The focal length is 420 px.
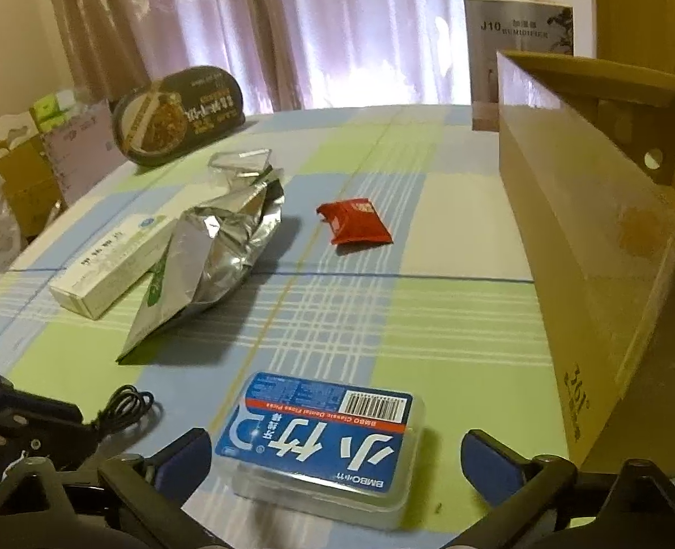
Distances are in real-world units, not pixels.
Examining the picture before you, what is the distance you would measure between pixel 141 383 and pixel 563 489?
24.2cm

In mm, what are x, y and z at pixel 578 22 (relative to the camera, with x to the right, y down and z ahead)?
(405, -449, 546)

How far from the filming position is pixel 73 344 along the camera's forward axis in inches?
11.24

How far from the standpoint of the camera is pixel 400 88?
55.46 inches

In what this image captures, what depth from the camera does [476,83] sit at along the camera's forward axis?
18.85 inches

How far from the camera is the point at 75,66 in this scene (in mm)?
1521

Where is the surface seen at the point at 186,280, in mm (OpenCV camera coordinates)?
(-94, 2, 253)

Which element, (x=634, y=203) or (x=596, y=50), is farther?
(x=596, y=50)

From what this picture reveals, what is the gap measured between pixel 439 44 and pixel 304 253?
126.9 cm

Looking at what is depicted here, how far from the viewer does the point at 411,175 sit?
423 mm

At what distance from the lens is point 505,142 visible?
0.344 metres

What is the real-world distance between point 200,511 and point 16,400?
0.347ft

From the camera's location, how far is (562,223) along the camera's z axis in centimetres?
18.7

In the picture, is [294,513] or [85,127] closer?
[294,513]

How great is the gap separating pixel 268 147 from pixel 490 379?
1.491 feet

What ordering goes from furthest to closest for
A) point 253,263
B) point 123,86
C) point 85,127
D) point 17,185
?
point 123,86 → point 85,127 → point 17,185 → point 253,263

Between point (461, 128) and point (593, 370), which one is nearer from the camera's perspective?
point (593, 370)

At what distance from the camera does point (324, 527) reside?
0.510 ft

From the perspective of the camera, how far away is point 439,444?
0.598 ft

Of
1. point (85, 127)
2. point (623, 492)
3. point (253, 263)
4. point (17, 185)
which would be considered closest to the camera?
point (623, 492)

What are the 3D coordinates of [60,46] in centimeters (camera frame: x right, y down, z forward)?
(-127.9, -113.4, 147.1)

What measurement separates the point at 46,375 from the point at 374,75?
56.63 inches

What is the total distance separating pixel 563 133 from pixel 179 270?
234 millimetres
